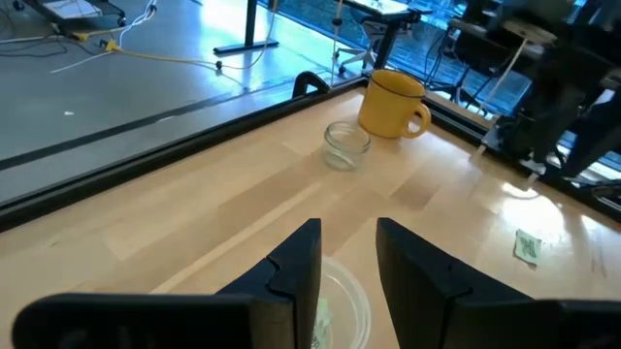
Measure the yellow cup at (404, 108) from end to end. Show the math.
Real span ≈ 12.4 cm
Edge pixels: (364, 95), (430, 117)
Apparent span = √((430 − 364)² + (117 − 95)²) = 70 px
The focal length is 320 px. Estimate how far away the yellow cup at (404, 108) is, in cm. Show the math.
Distance from the camera = focal length × real span / apparent span = 320 × 12.4 / 70 = 56.7 cm
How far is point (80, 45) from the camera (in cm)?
242.4
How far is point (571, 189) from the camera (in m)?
0.590
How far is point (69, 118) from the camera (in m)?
1.778
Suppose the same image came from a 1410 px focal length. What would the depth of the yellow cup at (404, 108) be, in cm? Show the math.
Distance from the camera = focal length × real span / apparent span = 1410 × 12.4 / 70 = 249.8 cm
